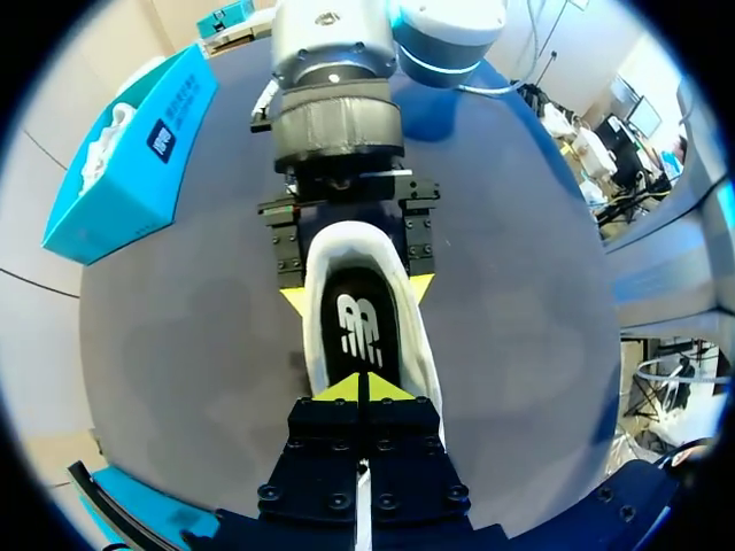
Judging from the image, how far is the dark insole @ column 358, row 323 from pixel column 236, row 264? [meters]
Around 0.153 meters, point to point.
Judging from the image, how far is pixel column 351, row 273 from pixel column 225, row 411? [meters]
Around 0.202 meters, point to point.
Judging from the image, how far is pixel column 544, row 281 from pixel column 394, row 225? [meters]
Around 0.197 meters, point to point.
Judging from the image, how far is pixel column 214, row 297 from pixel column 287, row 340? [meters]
Around 0.099 meters, point to point.
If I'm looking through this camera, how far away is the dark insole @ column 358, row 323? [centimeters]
18.7 centimeters, roughly.
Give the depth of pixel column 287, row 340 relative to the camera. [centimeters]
Close to 22.1 centimeters.
